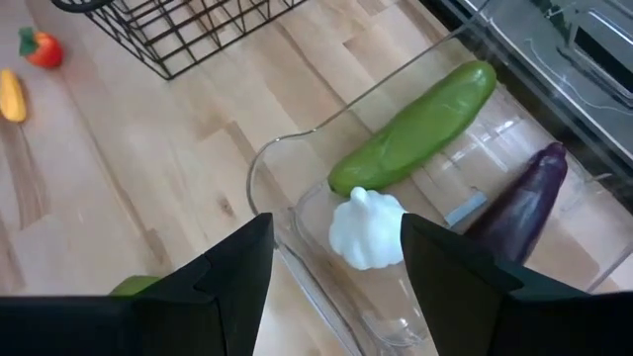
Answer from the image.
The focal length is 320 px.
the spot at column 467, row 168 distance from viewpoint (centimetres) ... 27.7
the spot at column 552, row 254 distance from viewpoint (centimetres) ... 25.5
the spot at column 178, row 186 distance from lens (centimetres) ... 28.4
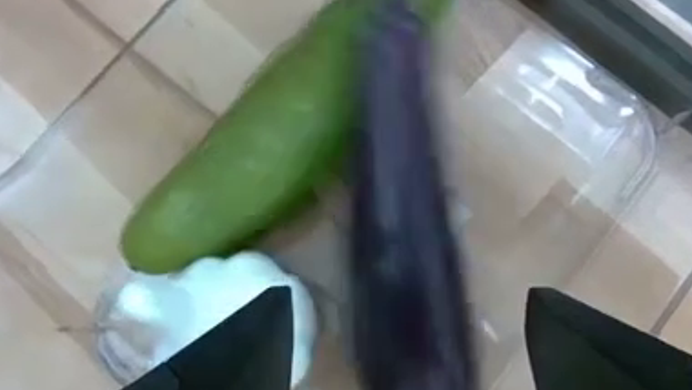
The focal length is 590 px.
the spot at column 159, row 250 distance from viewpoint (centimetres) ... 21.4
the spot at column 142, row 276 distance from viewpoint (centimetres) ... 21.9
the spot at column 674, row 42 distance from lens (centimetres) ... 23.5
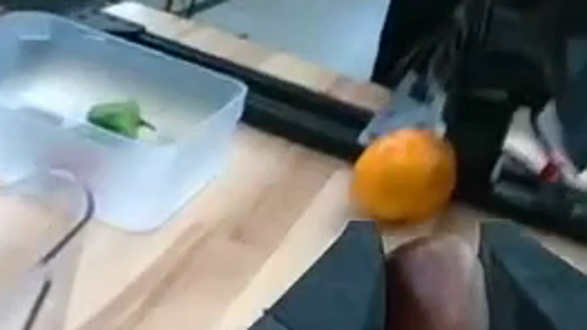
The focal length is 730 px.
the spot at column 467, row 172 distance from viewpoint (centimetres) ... 55.8
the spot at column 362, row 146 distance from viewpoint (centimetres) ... 58.4
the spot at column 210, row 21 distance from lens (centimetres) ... 322.5
